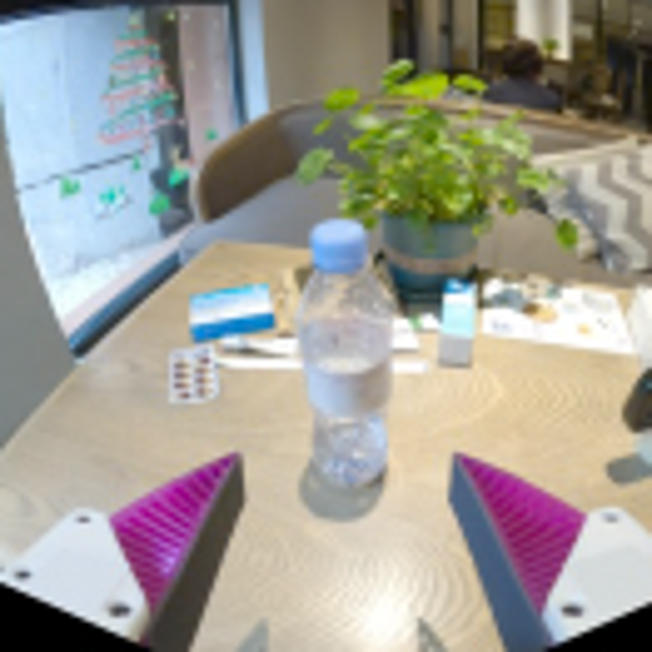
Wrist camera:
| measured depth of the small bottle at (460, 321) | 0.461 meters. |
| pixel of the potted green plant | (425, 151) |
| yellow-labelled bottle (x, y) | Not found. |
| distance from the surface at (191, 72) to the surface at (485, 226) | 1.398 meters. |
| depth of the surface at (644, 301) | 0.451 meters. |
| light wooden table position in the image | (540, 415) |
